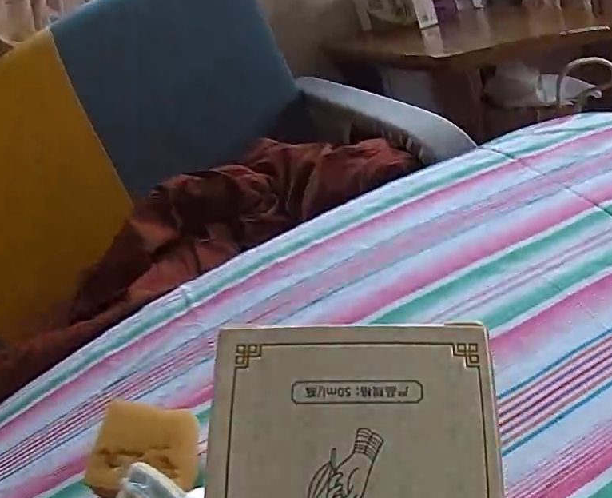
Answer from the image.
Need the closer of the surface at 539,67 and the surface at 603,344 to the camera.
the surface at 603,344
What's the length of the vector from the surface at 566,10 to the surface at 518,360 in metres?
1.227 m
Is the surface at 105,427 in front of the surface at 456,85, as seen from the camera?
yes
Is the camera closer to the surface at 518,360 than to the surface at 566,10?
yes
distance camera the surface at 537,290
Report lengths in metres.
0.313 m
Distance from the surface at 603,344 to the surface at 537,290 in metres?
0.066 m
